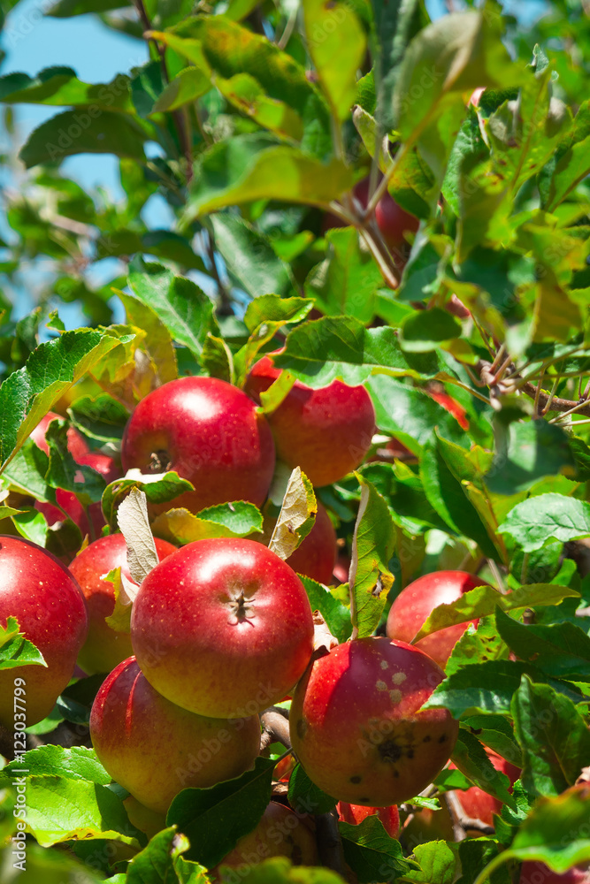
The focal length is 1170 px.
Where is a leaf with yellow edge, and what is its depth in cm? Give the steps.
Position in the image: (371, 560)
Edge pixels: (363, 637), (374, 487)
Size in the image = √((374 - 363)² + (637 - 487)²) = 150 px
Actual size ≈ 6.7 cm
Depth = focal length × actual size / size in the image = 1170 × 6.7 / 150 = 52.3 cm
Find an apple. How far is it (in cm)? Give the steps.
Position in the image: (223, 628)
Edge pixels: (133, 608), (311, 649)
Size in the image = √((311 - 133)² + (649 - 608)²) = 183 px
Actual size ≈ 7.7 cm
Depth = focal length × actual size / size in the image = 1170 × 7.7 / 183 = 49.2 cm
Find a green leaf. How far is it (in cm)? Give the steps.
Position in the image: (262, 177)
Edge pixels: (195, 179), (350, 173)
Size in the image = √((350 - 195)² + (179 - 173)²) = 155 px
Actual size ≈ 5.5 cm
Depth = focal length × actual size / size in the image = 1170 × 5.5 / 155 = 41.5 cm
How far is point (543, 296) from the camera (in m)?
0.44
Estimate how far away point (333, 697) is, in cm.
49.2
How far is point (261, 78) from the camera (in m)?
0.46
